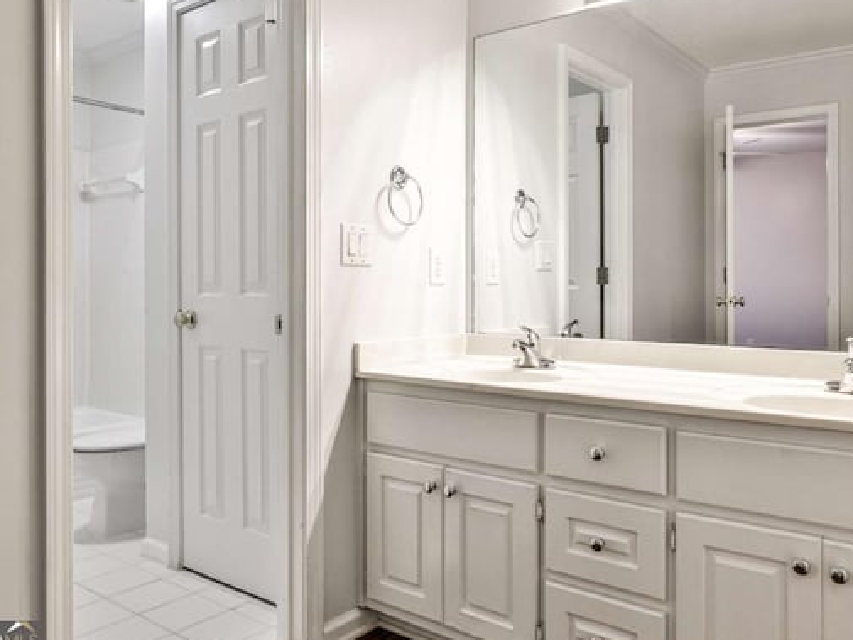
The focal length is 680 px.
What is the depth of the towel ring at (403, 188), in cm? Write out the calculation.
Edge pixels: (403, 167), (403, 226)
Actual size ≈ 19.4 cm
Size in pixels = 226 - 167 = 59 px
Distance from the camera = focal length · actual size / size in pixels = 680 · 19.4 / 59 = 223.6 cm
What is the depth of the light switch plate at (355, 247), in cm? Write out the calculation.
Edge pixels: (355, 224), (355, 267)
Actual size ≈ 12.8 cm
Size in pixels = 267 - 224 = 43 px
Distance from the camera = focal length · actual size / size in pixels = 680 · 12.8 / 43 = 202.4 cm
